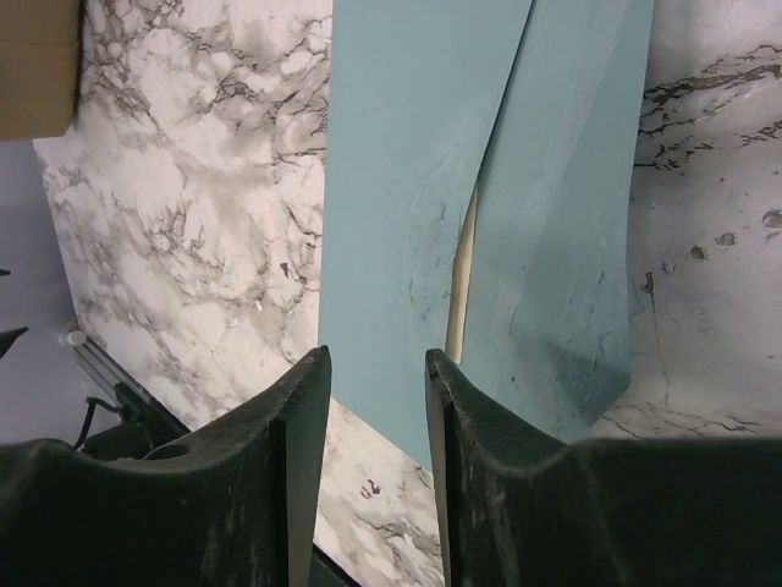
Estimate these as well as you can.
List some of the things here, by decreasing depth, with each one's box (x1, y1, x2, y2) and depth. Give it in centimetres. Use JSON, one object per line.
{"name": "brown cardboard box", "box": [0, 0, 81, 139], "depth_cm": 36.5}
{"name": "light blue folder", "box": [319, 0, 651, 466], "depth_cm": 18.1}

